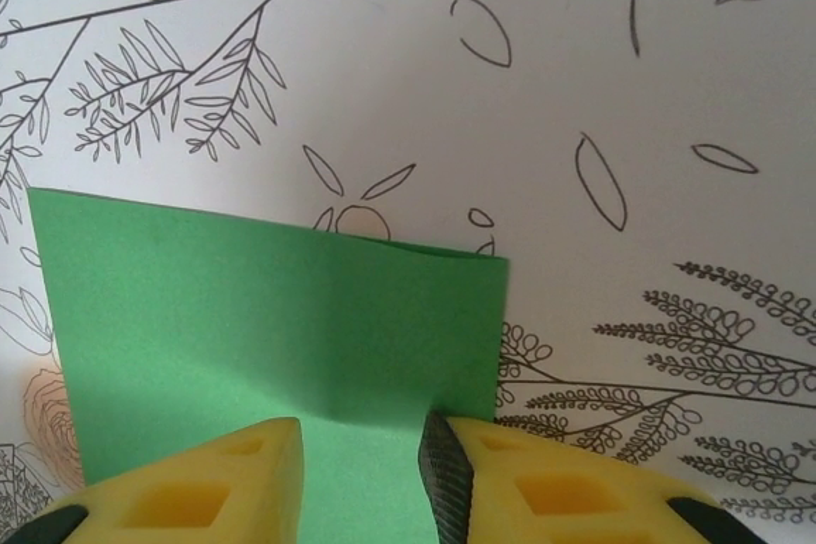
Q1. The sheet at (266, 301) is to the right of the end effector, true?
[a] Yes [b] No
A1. b

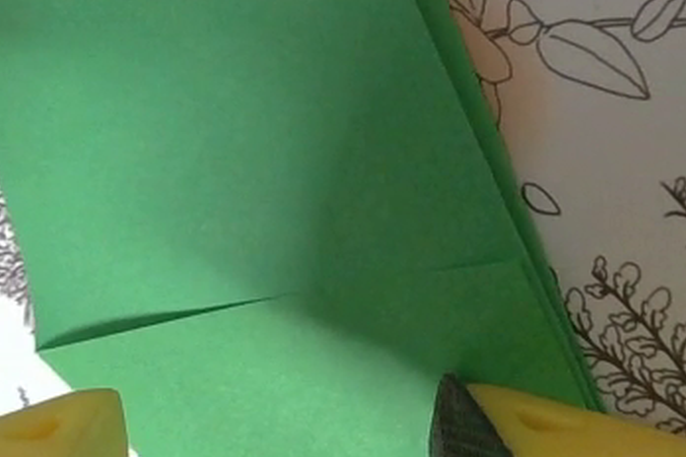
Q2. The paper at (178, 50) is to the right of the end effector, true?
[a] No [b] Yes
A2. a

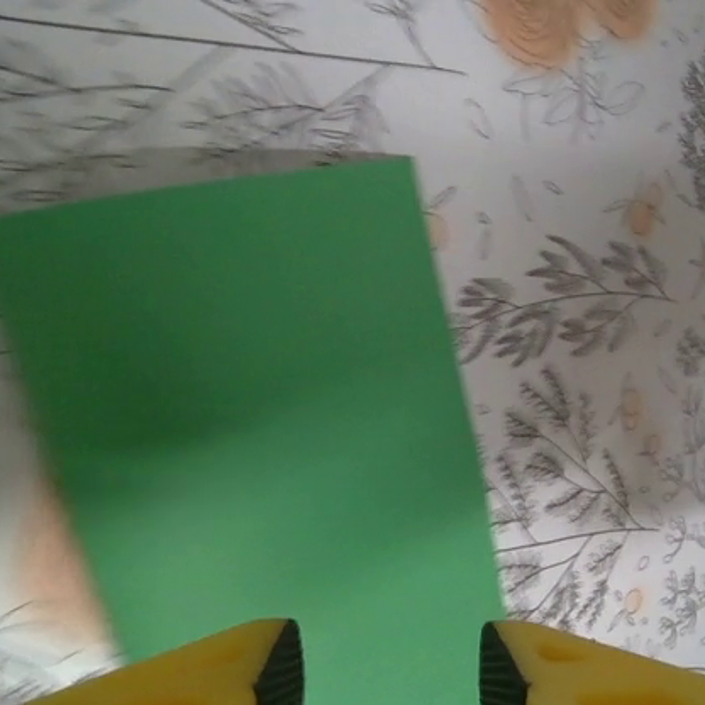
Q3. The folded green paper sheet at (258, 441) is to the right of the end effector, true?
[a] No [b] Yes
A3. a

